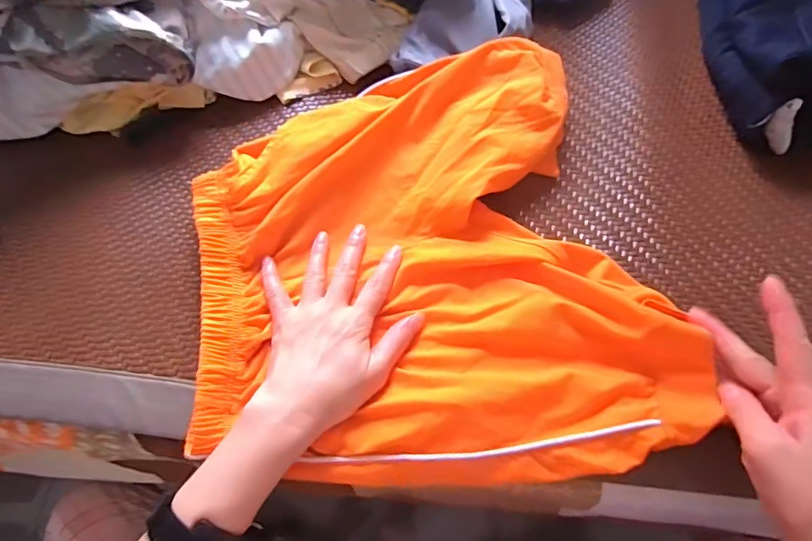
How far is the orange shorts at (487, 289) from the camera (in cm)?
40.0
